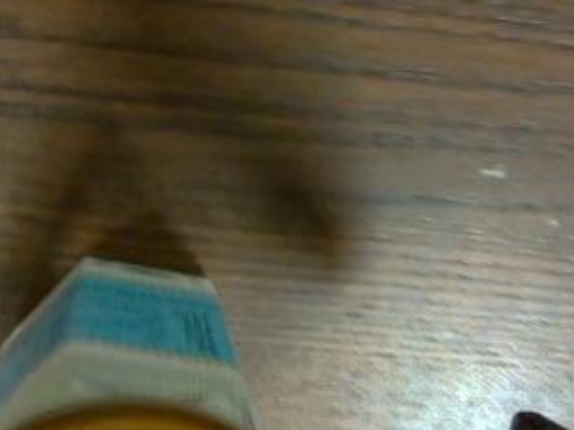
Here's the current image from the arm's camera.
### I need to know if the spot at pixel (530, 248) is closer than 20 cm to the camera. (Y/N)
Y

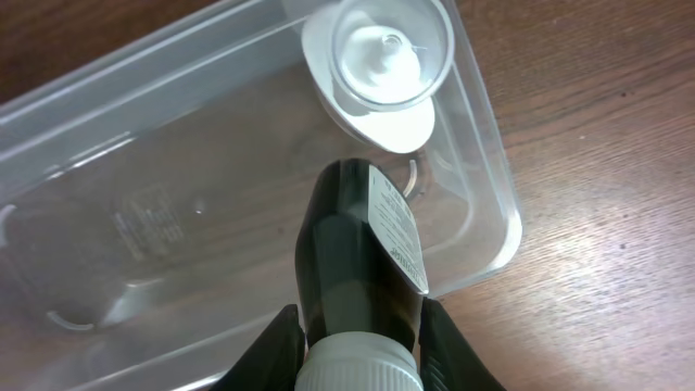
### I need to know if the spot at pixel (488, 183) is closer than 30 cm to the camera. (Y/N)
Y

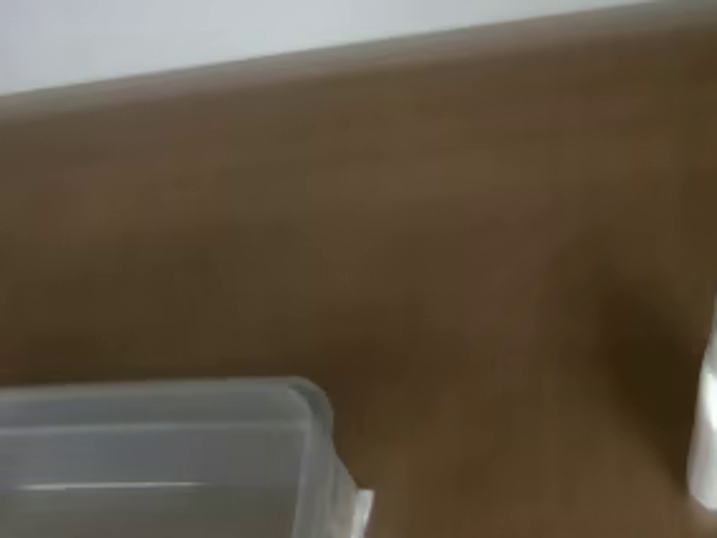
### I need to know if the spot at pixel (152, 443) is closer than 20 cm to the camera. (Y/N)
N

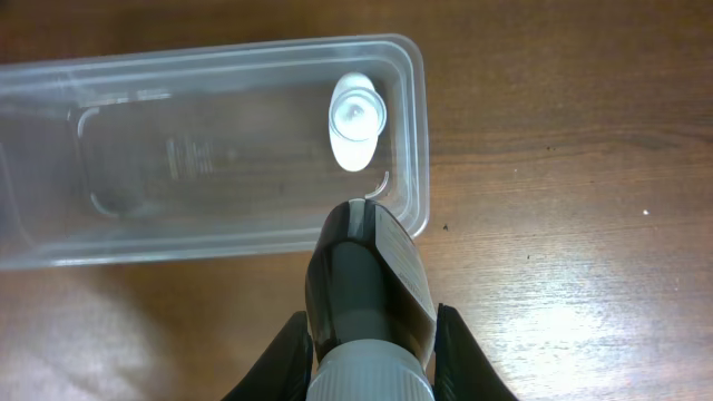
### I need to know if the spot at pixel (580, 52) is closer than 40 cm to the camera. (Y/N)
Y

